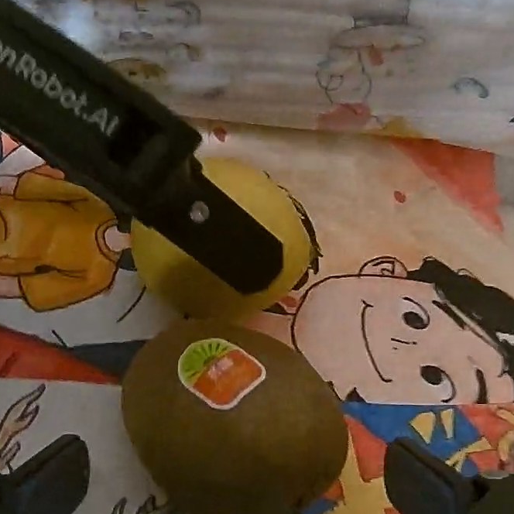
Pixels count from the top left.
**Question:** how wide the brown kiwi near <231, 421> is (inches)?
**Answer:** 2.0 in

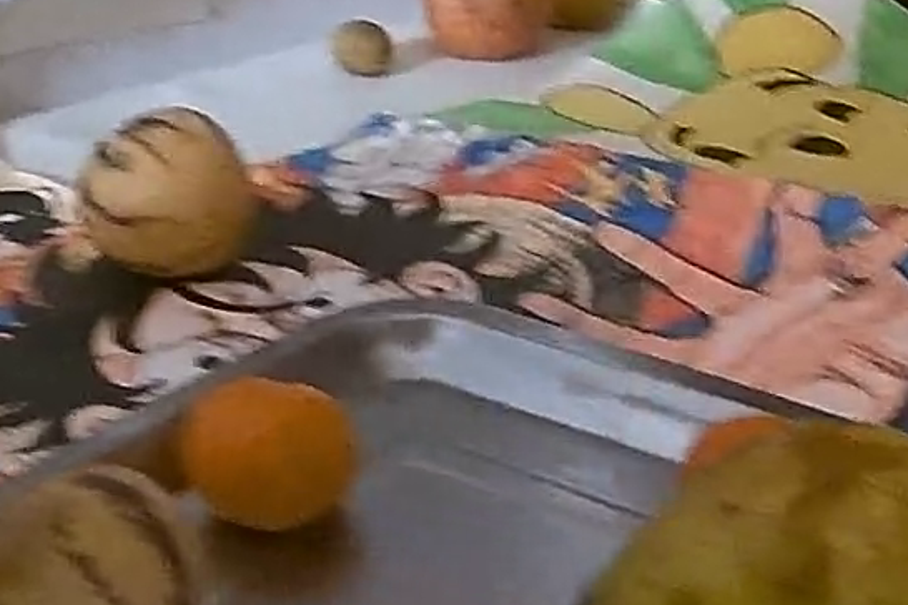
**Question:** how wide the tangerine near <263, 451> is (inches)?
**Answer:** 1.5 in

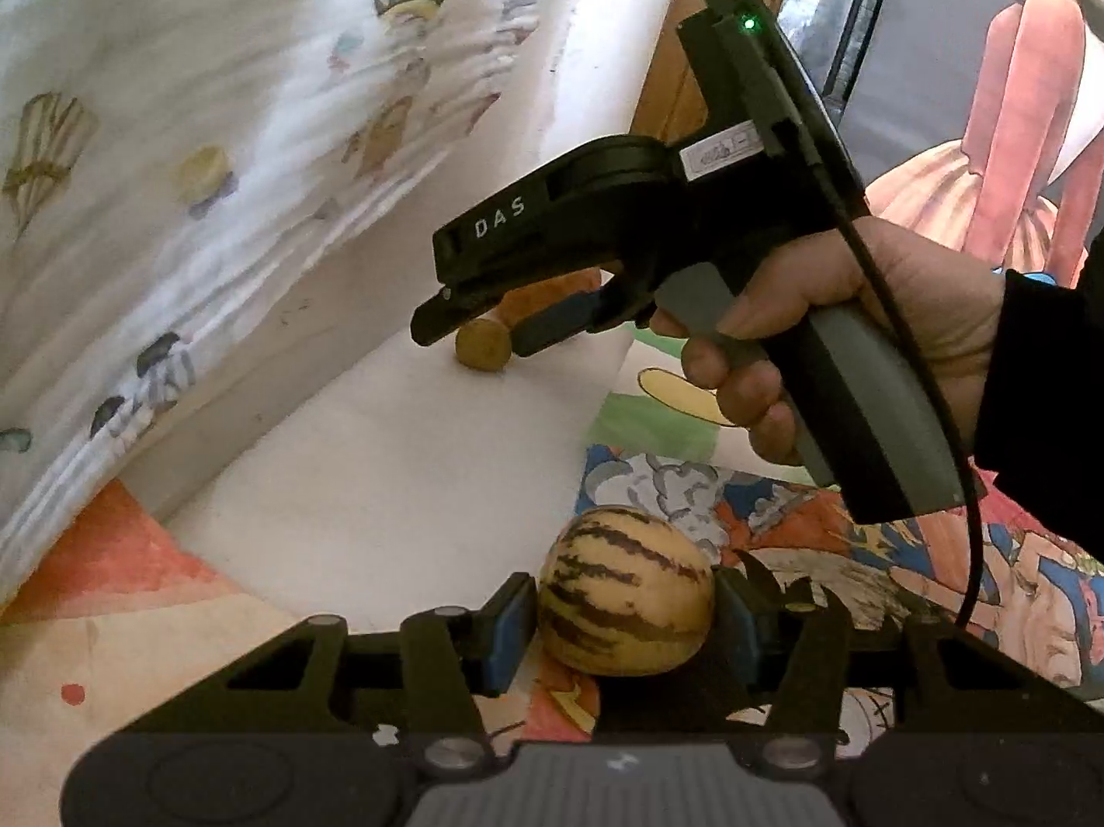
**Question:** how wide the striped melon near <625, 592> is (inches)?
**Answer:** 1.7 in

